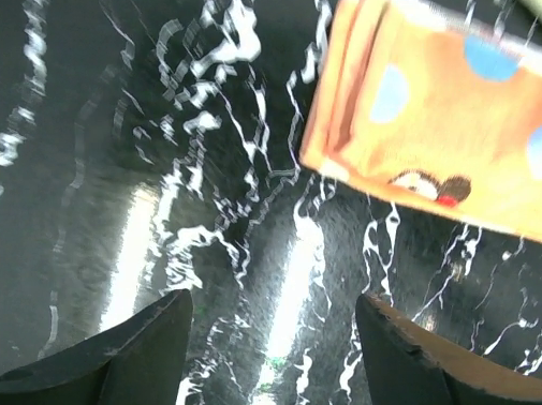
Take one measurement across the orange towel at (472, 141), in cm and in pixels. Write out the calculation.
Actual size ≈ 13.4 cm
Opposite edges: (450, 217), (503, 39)
Size in the image = sqrt((503 - 450)^2 + (217 - 39)^2) = 186 px
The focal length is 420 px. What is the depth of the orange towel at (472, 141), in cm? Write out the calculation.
Depth = focal length * actual size / size in the image = 420 * 13.4 / 186 = 30.3 cm
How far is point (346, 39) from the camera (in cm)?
27.0
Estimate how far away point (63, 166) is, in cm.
27.1
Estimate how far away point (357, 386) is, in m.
0.319
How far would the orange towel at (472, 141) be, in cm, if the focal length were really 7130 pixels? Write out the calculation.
Depth = focal length * actual size / size in the image = 7130 * 13.4 / 186 = 513.7 cm
